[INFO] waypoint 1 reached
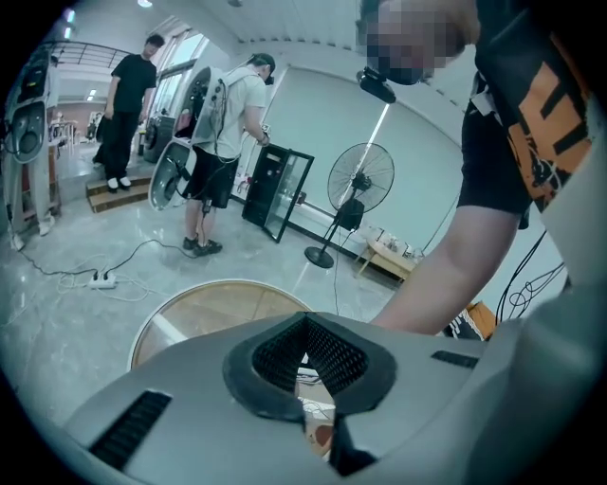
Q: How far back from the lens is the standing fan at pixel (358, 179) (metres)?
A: About 1.34 meters
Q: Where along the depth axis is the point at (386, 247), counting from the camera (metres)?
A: About 1.86 meters
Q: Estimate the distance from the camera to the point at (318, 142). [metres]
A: About 1.94 meters
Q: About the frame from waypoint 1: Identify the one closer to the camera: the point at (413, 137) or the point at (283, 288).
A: The point at (283, 288)
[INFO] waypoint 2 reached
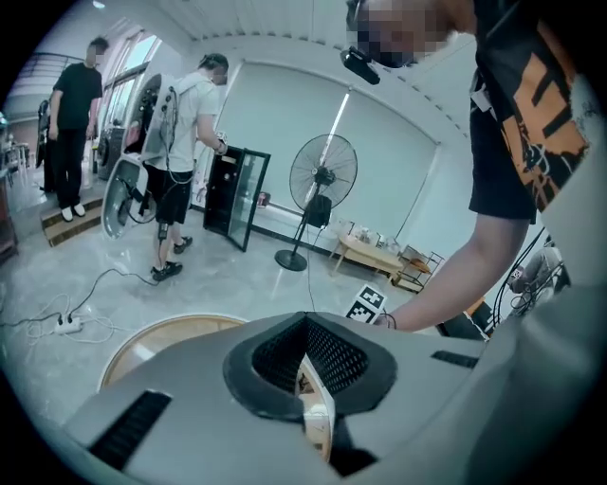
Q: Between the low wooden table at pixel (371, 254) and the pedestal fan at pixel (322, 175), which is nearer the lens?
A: The pedestal fan
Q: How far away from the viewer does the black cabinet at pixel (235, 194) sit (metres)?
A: About 1.41 meters
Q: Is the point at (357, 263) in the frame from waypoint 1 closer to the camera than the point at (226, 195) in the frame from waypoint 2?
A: No
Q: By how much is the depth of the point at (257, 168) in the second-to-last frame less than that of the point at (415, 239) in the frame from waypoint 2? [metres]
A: 0.53 meters
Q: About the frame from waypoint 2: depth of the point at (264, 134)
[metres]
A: About 1.77 meters
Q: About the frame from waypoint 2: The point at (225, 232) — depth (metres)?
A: About 1.62 meters
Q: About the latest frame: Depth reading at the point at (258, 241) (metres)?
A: About 1.84 meters
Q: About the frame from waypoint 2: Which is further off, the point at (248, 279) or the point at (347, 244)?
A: The point at (347, 244)
